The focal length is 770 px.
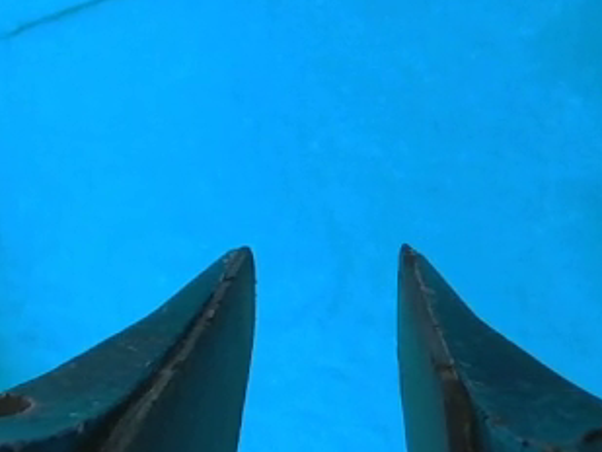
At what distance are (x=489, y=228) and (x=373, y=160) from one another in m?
0.043

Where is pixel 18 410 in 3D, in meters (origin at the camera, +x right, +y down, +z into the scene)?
(-0.027, 0.017, 0.076)

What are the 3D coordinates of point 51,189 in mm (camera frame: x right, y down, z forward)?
(-115, -17, 363)

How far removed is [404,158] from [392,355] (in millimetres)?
69

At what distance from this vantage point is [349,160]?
245 mm

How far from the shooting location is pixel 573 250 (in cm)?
20.4

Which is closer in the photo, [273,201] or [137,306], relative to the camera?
[273,201]

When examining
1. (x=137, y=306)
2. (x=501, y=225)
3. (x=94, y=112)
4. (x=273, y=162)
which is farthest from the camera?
(x=137, y=306)

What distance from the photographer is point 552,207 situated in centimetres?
20.4

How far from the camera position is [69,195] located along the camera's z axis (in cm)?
35.6

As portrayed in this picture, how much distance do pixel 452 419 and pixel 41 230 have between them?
0.338 m

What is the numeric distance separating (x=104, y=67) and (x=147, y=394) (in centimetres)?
25.0

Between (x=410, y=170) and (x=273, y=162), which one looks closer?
(x=410, y=170)

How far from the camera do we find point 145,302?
342mm

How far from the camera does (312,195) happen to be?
260 mm

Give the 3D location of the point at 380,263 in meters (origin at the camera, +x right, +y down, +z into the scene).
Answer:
(0.026, 0.012, 0.249)

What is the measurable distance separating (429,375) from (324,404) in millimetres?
202

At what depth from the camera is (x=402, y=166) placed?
0.232 meters

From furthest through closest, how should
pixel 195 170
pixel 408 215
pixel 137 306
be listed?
pixel 137 306
pixel 195 170
pixel 408 215

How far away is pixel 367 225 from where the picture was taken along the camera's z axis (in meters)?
0.248

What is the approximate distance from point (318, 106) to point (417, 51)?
42mm

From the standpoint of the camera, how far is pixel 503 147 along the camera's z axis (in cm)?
20.8

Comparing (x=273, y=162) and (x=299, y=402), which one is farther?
(x=299, y=402)
